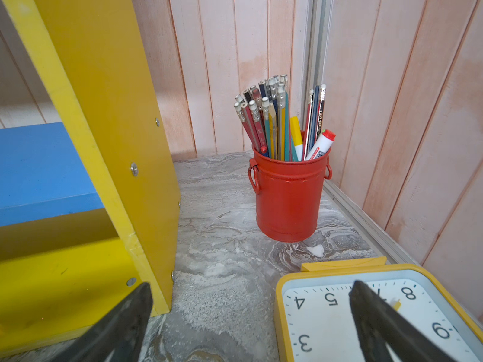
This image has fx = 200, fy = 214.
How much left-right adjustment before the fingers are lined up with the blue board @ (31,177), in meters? About 0.176 meters to the left, I think.
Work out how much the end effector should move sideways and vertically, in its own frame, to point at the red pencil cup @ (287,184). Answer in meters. It's 0.038 meters to the right and 0.022 meters down in the gripper's frame.
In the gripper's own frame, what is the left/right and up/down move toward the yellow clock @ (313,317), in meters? Aligning the claw with the yellow clock @ (313,317) in the tool frame takes 0.051 meters to the right and 0.088 meters down.
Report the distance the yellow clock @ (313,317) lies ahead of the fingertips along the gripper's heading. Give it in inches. About 1.7 inches.
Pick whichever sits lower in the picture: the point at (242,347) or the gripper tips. In the picture, the point at (242,347) appears lower than the gripper tips.
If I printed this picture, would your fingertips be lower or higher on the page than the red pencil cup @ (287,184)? The fingertips are lower in the picture.
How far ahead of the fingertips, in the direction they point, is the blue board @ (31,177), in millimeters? Roughly 79 millimeters.
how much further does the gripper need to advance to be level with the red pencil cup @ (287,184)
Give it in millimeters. It's 144 millimeters.
